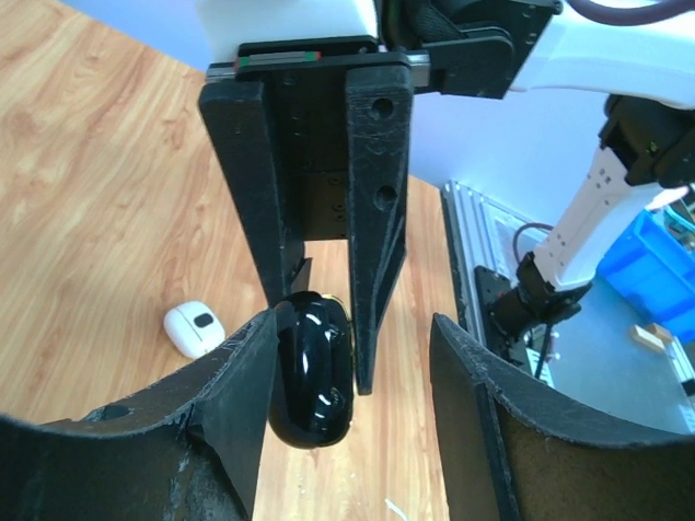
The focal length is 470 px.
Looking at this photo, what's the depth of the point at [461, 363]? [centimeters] Looks like 10.8 centimeters.
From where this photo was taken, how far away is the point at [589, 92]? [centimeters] Somewhere near 75.9 centimeters.
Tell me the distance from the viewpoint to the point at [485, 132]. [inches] 32.1 inches, roughly.
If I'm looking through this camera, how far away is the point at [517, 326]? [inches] Around 25.9 inches.
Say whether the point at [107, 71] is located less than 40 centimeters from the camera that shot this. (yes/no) no
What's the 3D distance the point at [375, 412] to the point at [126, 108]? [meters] 0.465 meters
